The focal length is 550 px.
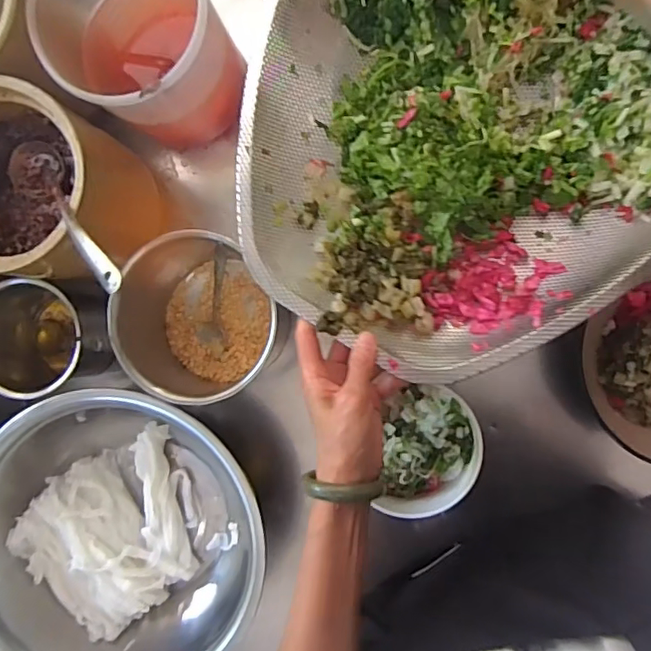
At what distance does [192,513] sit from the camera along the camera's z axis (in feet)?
2.072

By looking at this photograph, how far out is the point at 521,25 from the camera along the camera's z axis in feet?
1.539

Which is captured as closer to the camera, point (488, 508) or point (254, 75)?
point (254, 75)

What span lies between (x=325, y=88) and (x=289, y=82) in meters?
0.036

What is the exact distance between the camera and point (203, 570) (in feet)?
2.056

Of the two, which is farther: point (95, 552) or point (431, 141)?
point (95, 552)

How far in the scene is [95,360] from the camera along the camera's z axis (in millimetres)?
648

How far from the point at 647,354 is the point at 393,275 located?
0.242m

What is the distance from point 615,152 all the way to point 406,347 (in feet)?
0.789

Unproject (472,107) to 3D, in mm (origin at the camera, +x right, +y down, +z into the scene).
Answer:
(129, -186, 465)

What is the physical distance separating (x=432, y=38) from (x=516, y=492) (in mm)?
479

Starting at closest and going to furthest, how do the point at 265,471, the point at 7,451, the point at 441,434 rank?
1. the point at 441,434
2. the point at 7,451
3. the point at 265,471

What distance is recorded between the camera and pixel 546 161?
1.510 feet

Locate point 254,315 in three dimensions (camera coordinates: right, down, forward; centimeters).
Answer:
(-7.6, -1.0, 62.0)

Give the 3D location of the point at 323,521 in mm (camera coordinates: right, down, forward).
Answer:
(0, 146, 405)

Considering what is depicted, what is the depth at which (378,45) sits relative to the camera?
0.496 metres

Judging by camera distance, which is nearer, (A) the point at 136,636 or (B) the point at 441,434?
(B) the point at 441,434

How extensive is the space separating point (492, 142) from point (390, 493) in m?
0.333

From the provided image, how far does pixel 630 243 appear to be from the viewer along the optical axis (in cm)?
43.1

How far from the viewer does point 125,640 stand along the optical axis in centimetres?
61.9

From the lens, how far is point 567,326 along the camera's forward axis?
16.19 inches

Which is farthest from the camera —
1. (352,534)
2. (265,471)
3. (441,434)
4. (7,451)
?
(265,471)

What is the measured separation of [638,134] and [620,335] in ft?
0.586
